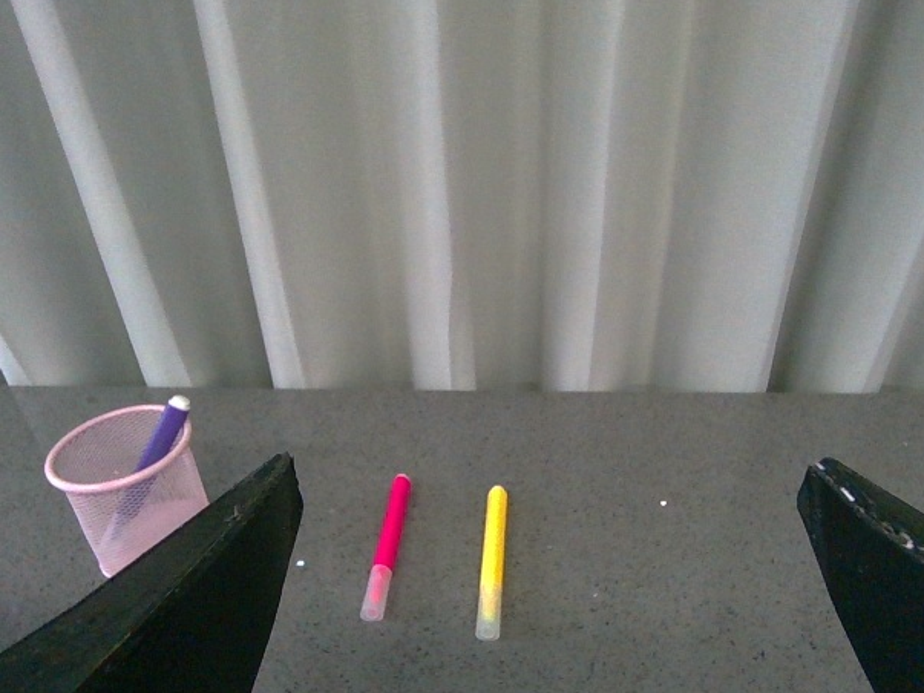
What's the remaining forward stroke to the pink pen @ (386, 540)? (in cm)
Close to 24.4 cm.

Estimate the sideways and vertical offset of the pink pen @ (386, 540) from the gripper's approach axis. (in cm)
You'd move 8.7 cm left and 29.1 cm down.

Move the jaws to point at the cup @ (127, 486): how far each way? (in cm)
Slide 24.4 cm left and 21.0 cm down.

